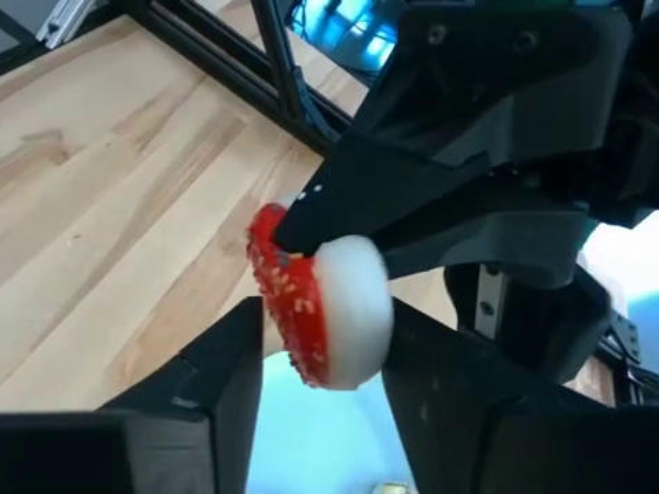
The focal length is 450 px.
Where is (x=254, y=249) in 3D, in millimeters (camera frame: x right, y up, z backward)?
(-18, 0, -105)

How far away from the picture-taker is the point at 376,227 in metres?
0.100

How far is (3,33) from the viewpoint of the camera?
380mm

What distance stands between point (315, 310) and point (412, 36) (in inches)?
3.16

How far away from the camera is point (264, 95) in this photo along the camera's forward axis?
497 millimetres

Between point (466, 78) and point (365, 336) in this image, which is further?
point (466, 78)

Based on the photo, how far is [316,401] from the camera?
1.179ft

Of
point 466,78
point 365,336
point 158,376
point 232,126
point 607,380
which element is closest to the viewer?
point 158,376

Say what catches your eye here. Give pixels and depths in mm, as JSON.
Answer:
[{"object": "small red-iced donut", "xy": [316, 309], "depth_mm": 90}]

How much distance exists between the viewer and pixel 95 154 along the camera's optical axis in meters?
0.370

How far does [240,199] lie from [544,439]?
15.57 inches

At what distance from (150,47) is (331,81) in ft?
0.785

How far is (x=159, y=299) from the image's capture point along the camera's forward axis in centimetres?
33.7

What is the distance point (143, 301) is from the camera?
33.0 cm

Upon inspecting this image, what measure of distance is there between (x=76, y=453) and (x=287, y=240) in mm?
68

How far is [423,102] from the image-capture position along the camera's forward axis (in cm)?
11.9

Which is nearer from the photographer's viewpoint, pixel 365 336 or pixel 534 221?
pixel 365 336

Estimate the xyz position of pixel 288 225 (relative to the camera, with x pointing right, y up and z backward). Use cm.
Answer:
(-0.9, 0.5, -10.1)
